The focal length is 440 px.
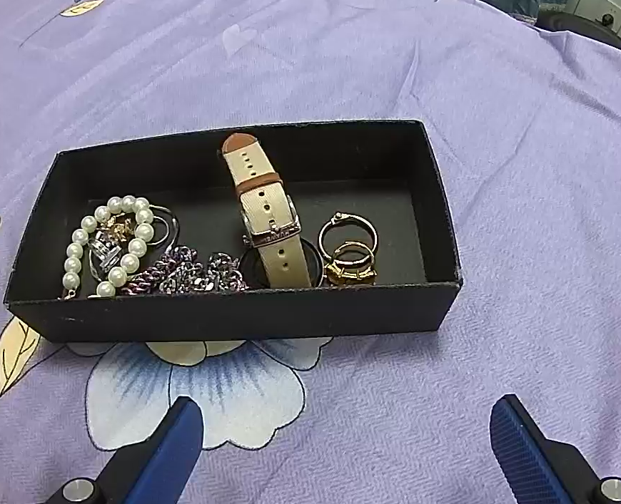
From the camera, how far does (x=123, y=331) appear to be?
181 millimetres

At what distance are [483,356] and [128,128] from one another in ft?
0.838

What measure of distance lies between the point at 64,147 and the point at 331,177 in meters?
0.186

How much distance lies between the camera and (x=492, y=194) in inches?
8.94

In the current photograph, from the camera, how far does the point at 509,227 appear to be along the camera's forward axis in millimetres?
215

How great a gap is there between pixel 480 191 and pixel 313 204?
0.302 feet

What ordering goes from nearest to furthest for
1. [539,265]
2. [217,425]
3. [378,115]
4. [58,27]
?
[217,425]
[539,265]
[378,115]
[58,27]

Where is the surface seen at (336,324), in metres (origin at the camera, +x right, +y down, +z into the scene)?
(0.011, 0.029, 0.178)

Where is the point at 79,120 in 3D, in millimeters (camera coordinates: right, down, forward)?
(-168, -97, 278)

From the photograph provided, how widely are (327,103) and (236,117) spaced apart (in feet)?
0.197

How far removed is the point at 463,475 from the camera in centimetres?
14.8

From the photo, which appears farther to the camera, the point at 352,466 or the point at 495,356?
the point at 495,356

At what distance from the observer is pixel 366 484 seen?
0.150 metres

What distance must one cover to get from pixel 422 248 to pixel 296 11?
265 millimetres

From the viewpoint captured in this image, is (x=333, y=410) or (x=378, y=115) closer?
(x=333, y=410)

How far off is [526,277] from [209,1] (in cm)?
36.8

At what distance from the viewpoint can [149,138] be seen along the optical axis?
0.679 ft

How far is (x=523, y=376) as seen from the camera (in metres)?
0.169

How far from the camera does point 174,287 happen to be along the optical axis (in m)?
0.204

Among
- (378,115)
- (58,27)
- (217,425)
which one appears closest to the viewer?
(217,425)

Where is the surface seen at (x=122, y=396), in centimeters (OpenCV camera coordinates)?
(-8.5, 6.3, 17.6)

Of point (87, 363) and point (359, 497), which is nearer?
point (359, 497)

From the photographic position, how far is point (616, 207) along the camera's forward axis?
0.216 meters
